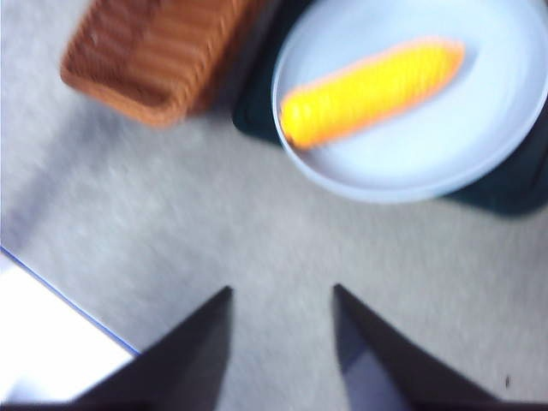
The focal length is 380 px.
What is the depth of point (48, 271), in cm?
43.5
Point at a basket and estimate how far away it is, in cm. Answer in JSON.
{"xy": [158, 51], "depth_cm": 42.8}
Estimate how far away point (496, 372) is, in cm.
24.5
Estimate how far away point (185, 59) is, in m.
0.41
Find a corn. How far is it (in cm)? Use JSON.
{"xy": [372, 89], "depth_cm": 27.7}
